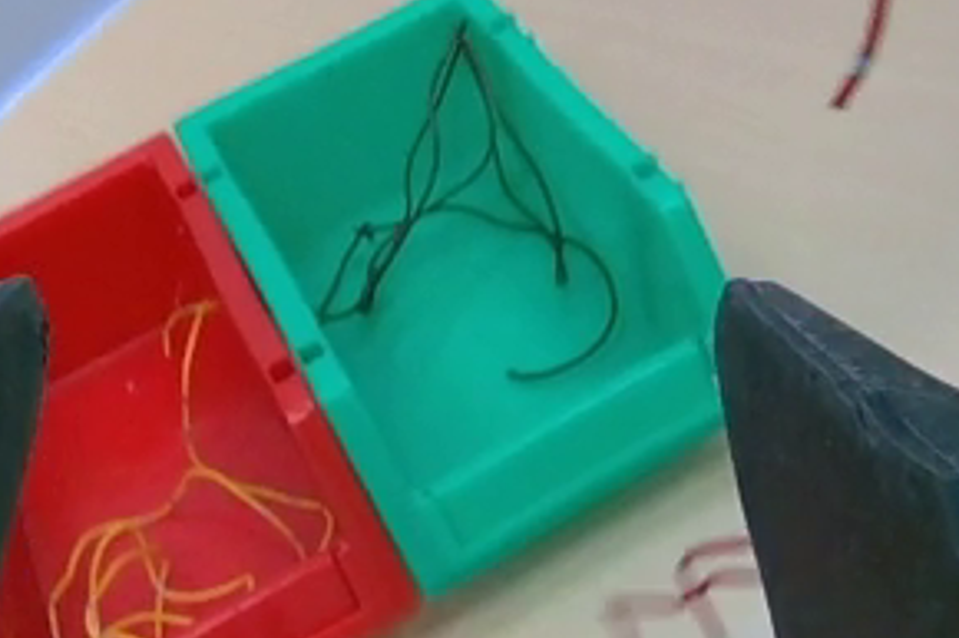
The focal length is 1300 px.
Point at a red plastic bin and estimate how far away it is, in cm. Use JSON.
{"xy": [124, 246], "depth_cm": 46.0}
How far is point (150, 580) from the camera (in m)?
0.417
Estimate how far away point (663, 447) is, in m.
0.375
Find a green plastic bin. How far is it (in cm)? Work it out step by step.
Location: (534, 441)
Endpoints: (299, 363), (659, 167)
Size in the image = √((659 - 299)² + (363 - 167)²) = 410 px
Physical size ≈ 12.1 cm
Depth = focal length · physical size / size in the image = 1300 · 12.1 / 410 = 38.4 cm
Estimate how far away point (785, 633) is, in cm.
12.7
